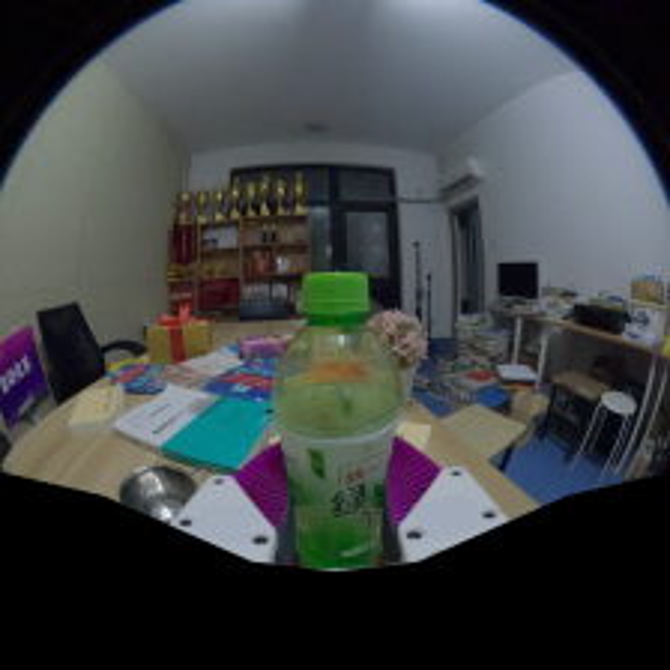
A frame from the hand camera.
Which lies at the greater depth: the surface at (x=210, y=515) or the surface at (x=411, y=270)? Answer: The surface at (x=411, y=270) is farther.
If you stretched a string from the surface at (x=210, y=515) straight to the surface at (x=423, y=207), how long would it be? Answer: Approximately 4.08 m.
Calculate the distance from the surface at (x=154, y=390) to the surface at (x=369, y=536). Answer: My estimate is 0.53 m.
